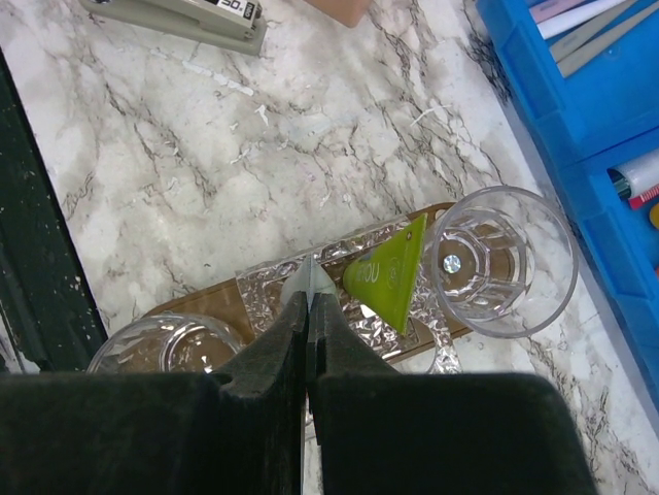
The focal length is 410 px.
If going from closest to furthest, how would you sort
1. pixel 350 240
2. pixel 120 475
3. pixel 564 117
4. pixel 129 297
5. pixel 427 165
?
pixel 120 475 → pixel 350 240 → pixel 564 117 → pixel 129 297 → pixel 427 165

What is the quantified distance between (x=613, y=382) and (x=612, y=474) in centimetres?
7.6

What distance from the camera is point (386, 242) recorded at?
0.191 meters

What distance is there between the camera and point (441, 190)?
1.115ft

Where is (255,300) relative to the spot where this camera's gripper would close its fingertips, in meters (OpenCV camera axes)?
(-0.033, 0.009, 0.067)

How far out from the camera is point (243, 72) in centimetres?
33.3

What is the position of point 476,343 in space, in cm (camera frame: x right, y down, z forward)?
(11.9, 7.8, 33.3)

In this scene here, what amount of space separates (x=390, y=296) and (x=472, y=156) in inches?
8.72

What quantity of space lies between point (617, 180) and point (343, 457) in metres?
0.373

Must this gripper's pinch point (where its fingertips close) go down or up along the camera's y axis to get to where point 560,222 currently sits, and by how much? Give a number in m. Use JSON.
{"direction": "up", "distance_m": 0.033}

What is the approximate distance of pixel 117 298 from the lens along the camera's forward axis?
313 millimetres

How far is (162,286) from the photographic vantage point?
317 mm

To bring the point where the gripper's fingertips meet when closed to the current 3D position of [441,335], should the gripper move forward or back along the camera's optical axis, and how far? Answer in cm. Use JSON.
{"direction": "forward", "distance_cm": 7.7}

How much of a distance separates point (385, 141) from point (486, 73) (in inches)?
4.34

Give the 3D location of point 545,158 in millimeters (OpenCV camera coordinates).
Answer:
(179, -76, 337)

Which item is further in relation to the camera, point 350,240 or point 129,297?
point 129,297

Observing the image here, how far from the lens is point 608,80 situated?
0.354 m

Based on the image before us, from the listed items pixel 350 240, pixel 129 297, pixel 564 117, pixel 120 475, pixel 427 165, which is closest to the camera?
pixel 120 475

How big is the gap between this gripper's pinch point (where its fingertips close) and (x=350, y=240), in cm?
8.0

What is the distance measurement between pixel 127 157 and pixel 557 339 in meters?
0.385

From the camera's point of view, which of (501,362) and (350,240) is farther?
(501,362)

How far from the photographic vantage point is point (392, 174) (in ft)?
1.107

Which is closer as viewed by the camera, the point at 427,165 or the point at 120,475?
the point at 120,475

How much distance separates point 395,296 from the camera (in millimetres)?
165

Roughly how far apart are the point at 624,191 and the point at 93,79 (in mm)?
436

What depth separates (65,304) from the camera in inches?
12.24

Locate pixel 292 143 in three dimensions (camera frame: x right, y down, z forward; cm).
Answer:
(-3.2, -8.6, 33.3)
